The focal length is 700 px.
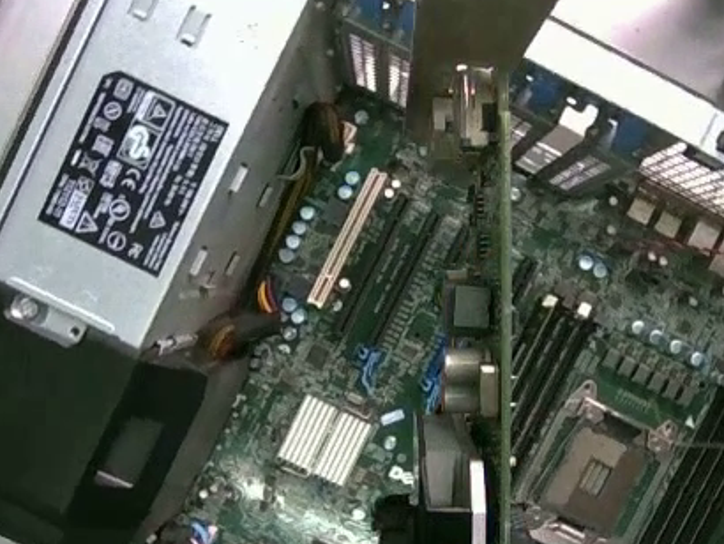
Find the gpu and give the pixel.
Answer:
(497, 294)

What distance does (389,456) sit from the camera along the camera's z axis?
1.344 ft

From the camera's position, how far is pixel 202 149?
27.1 centimetres

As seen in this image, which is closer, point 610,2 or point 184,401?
point 184,401

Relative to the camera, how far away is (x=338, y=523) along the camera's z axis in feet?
1.34

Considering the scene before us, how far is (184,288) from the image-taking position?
29.8cm

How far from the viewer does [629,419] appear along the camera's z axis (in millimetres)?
403

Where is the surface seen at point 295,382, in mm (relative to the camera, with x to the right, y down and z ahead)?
(-39, 66, 412)

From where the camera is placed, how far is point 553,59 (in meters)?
0.26

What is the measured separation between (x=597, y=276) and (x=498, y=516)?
309 millimetres

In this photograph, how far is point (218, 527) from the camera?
1.352 feet

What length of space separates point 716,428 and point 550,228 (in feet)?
0.52

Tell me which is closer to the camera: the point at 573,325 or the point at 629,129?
the point at 629,129

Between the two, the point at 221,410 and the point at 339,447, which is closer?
the point at 221,410

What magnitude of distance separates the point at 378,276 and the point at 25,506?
21.7 centimetres

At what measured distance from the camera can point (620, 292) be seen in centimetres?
40.7

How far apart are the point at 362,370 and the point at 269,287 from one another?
73mm

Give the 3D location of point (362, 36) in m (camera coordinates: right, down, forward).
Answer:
(0.001, -0.105, 0.318)
